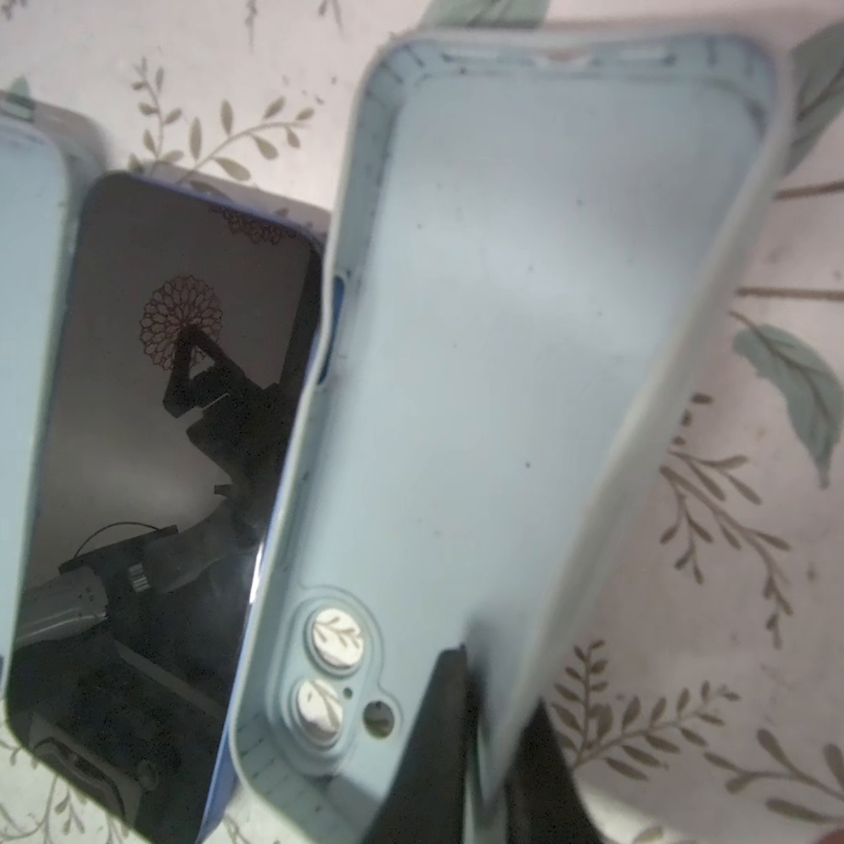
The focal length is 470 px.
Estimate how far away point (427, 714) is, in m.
0.074
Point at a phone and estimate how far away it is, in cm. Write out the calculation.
Location: (190, 323)
Edges: (100, 803), (213, 199)
Size in pixels = √((213 - 100)² + (803 - 199)²) = 614 px
Physical size ≈ 15.3 cm
Depth = focal length × physical size / size in pixels = 470 × 15.3 / 614 = 11.7 cm
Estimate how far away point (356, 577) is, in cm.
10.6
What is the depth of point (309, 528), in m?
0.108
